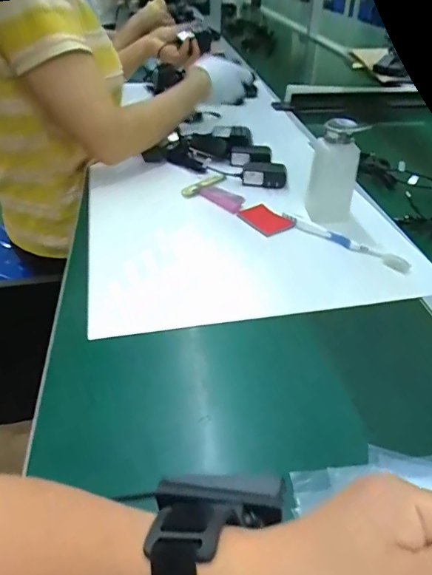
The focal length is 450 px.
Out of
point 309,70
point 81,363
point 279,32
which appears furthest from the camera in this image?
point 309,70

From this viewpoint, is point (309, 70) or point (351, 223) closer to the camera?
point (351, 223)

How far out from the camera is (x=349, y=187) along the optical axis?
2.029 feet

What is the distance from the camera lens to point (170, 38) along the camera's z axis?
3.128 feet

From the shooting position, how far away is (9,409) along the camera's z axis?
714mm

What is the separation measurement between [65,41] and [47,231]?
1.040 ft

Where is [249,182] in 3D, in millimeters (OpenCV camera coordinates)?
(54, -169, 726)

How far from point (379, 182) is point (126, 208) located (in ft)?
1.483

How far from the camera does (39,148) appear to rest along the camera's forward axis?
0.760 metres

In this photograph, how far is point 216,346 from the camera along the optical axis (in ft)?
1.550

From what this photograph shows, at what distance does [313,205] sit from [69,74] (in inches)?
16.78

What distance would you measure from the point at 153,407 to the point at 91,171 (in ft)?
1.489

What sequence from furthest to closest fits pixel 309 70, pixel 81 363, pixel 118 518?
pixel 309 70, pixel 81 363, pixel 118 518

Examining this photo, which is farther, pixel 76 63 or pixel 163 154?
pixel 163 154

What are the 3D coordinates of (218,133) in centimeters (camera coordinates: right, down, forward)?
(0.5, -28.5, 83.0)

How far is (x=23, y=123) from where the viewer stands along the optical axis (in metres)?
0.684

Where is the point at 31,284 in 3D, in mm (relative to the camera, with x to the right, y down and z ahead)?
(-272, -5, 662)

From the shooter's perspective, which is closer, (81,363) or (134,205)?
(81,363)

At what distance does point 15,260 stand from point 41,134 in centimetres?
33.8

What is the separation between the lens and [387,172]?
793 mm

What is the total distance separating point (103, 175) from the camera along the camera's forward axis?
29.26 inches

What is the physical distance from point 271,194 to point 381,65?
0.974 m

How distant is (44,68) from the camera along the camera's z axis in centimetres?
63.0
